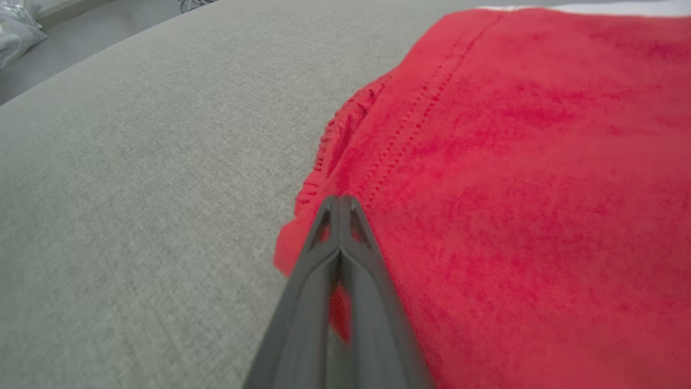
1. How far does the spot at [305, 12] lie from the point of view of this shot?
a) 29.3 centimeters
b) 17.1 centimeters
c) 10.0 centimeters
a
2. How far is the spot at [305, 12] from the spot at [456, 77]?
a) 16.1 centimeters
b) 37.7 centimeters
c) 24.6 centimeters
c
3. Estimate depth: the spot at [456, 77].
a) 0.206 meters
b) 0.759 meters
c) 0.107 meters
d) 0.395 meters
c
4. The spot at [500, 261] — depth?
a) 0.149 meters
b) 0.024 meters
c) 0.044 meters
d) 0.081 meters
d
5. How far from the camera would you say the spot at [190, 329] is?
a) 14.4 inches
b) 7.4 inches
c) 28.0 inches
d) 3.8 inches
d
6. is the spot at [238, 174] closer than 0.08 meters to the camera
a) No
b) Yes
a
